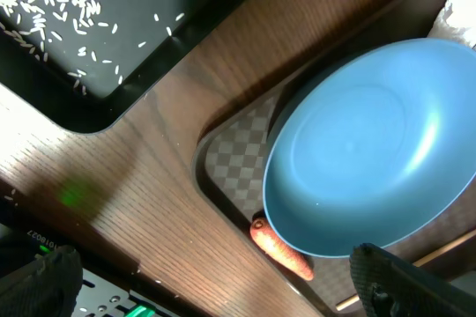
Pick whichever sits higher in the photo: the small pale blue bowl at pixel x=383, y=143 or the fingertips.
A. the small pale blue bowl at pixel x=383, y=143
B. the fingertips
A
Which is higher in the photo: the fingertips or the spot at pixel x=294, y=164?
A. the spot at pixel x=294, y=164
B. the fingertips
A
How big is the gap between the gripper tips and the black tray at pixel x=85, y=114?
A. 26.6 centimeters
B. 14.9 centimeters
B
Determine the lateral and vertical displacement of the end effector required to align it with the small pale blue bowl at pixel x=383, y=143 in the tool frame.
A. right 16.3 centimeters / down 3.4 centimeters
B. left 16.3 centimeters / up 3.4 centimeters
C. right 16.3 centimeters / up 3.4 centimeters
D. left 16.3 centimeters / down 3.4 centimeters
A
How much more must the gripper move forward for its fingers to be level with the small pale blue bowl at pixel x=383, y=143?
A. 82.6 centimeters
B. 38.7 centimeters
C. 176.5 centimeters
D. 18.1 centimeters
D
